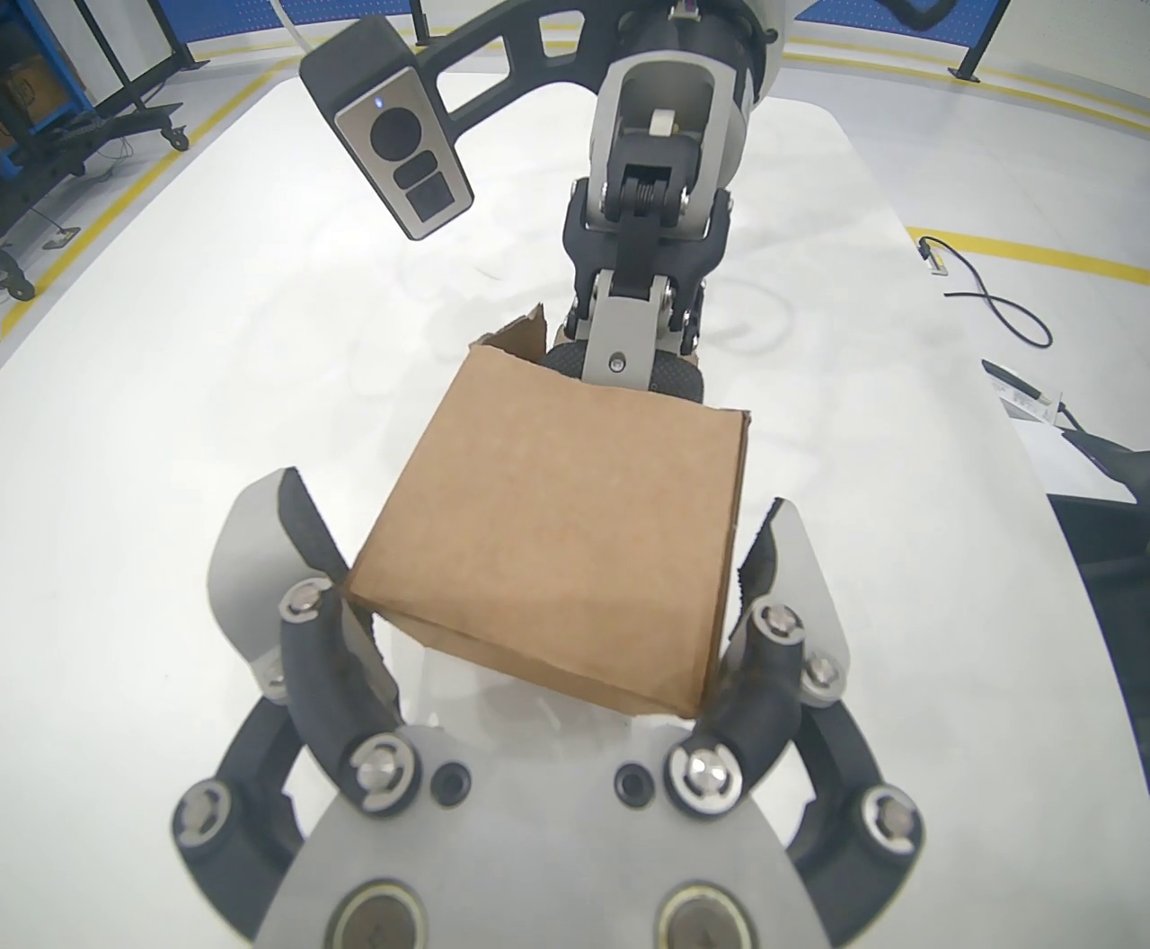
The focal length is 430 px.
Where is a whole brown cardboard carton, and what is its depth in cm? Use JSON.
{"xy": [552, 535], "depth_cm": 9.6}
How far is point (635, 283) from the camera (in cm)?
12.2
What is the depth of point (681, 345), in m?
0.154
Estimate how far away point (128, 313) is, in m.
0.255
